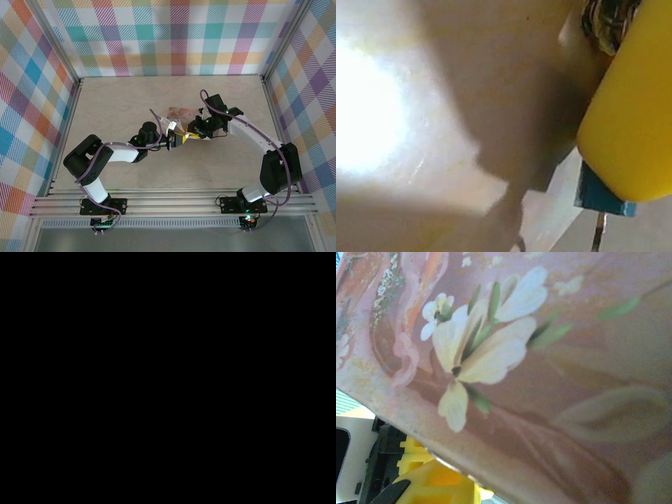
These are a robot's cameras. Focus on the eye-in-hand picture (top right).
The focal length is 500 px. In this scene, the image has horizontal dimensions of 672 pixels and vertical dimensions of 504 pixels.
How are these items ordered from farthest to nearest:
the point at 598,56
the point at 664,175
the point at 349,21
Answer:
the point at 598,56 > the point at 664,175 > the point at 349,21

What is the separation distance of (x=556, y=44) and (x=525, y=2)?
0.012 meters

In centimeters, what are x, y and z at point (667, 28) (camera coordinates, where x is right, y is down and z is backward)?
(2.2, -1.3, -6.5)

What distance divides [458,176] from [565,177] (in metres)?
0.032

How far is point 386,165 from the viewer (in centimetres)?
6.1

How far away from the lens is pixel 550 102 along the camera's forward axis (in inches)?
3.40

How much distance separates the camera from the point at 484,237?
8.1cm

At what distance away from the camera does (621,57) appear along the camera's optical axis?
0.072 meters

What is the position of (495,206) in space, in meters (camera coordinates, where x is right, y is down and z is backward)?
(-0.001, 0.013, -0.082)

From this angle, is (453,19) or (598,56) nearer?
(453,19)

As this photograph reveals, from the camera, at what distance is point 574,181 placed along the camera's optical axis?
0.337 feet

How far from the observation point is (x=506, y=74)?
74 mm

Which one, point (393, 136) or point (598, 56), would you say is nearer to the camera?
point (393, 136)

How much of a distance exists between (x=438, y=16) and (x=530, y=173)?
3.6 centimetres

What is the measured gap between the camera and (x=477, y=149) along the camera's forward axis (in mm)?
74

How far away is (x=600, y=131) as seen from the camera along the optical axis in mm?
79

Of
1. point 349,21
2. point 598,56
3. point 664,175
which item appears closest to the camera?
point 349,21

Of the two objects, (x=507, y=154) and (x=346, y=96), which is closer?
(x=346, y=96)

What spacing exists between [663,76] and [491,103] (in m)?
0.025

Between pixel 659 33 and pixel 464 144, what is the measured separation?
31 mm

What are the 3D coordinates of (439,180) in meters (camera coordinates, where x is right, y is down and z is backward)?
(-0.008, 0.007, -0.069)

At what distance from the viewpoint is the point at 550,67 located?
8.3cm
